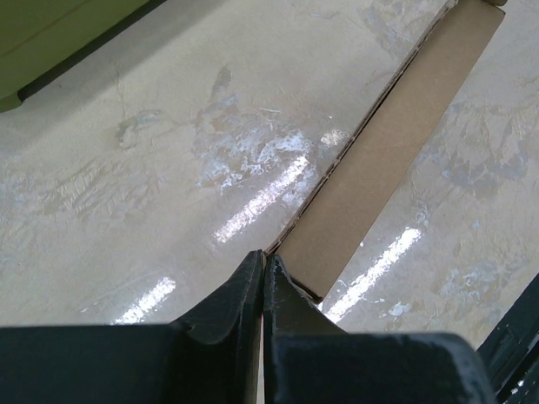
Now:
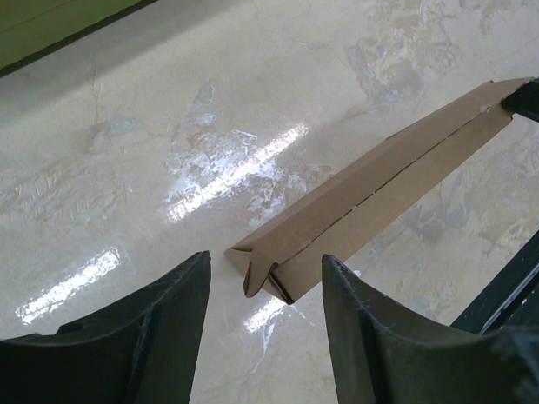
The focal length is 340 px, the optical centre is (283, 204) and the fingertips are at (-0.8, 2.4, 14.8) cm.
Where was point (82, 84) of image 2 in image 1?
[108, 86]
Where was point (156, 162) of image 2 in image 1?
[184, 148]
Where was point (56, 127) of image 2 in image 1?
[88, 128]
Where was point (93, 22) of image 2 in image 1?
[109, 26]
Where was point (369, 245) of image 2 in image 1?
[415, 209]
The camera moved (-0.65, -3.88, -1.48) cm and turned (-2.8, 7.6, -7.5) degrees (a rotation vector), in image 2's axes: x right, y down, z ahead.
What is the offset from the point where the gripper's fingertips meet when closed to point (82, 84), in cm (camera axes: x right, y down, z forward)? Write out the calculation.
Same point in image 1: (108, 86)
Lens distortion: small
Corrected for the turn = (108, 86) rotated by (2.8, -7.6, 7.5) degrees = (62, 29)
Shift in y = 29 - 84 = -55 px
Pixels from centre = 29 - 204 = -175 px
Depth = (focal length * move down - pixels from centre * move ahead) / shift = (340 * (-3.88) - (-175) * (-1.48)) / (-55) = (-1319.2 - 259) / (-55) = -1578.2 / (-55) = 28.7 cm
Right of the camera ~ -17.3 cm
Down from the camera ~ -10.2 cm
Offset = (right, down, depth) - fingertips = (-17.3, -10.2, 28.7) - (-0.8, 2.4, 14.8) = (-16.5, -12.6, 13.9) cm
Would closing now pinch that exact spot? no
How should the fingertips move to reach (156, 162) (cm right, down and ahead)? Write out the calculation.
Same point in image 1: (184, 148)
Lens distortion: small
Corrected for the turn = (184, 148) rotated by (2.8, -7.6, 7.5) degrees = (142, 111)
Shift in y = 111 - 162 = -51 px
Pixels from centre = 111 - 204 = -93 px
Depth = (focal length * move down - pixels from centre * move ahead) / shift = (340 * (-3.88) - (-93) * (-1.48)) / (-51) = (-1319.2 - 137.64) / (-51) = -1456.84 / (-51) = 28.6 cm
Right of the camera = (x - centre x) * depth / focal length = (156 - 283) * 28.6 / 340 = -10.7 cm
Down from the camera = (y - centre y) * depth / focal length = (162 - 204) * 28.6 / 340 = -3.5 cm
Offset = (right, down, depth) - fingertips = (-10.7, -3.5, 28.6) - (-0.8, 2.4, 14.8) = (-9.9, -5.9, 13.8) cm
Would closing now pinch that exact spot? no
